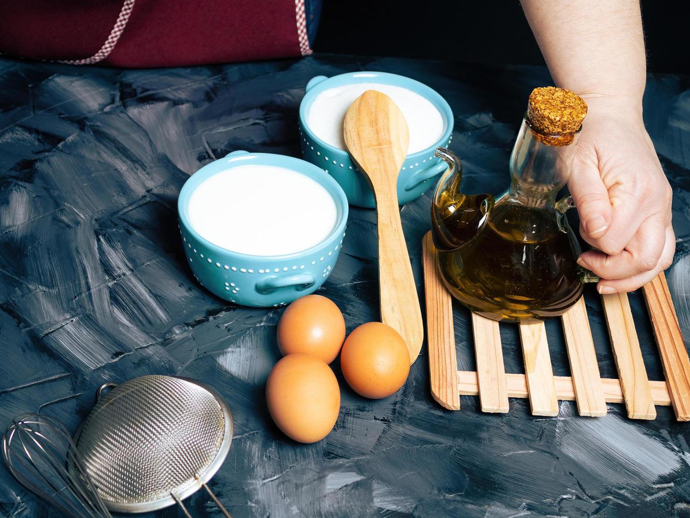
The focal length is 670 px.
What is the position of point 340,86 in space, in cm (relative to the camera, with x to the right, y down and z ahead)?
(-1, -22, 87)

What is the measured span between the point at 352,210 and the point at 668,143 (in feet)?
1.63

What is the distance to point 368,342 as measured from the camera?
60cm

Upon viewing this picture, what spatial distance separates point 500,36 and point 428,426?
1355 millimetres

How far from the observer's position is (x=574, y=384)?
65 centimetres

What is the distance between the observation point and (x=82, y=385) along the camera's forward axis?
0.61 m

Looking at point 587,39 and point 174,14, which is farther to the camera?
point 174,14

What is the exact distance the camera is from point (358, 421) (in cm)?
61

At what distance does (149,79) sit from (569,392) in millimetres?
712

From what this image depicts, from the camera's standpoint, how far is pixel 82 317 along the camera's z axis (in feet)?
2.20

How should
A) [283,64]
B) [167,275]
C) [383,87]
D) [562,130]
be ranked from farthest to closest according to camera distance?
[283,64] → [383,87] → [167,275] → [562,130]

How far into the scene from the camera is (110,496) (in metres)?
0.52

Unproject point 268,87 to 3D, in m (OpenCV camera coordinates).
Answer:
(-0.11, -0.25, 0.98)

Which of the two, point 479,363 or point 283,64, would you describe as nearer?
point 479,363

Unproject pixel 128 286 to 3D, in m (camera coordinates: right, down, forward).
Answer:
(-0.23, 0.03, 0.70)

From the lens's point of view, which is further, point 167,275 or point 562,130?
point 167,275

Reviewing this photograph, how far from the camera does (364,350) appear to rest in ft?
1.97

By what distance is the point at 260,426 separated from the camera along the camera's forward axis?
60 centimetres

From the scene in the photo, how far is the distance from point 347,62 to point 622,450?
2.24 ft

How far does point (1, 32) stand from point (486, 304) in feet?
2.52

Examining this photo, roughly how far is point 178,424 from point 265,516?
0.10 m

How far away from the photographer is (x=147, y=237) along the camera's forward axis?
2.48ft

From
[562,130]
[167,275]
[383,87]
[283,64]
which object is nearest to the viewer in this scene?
[562,130]
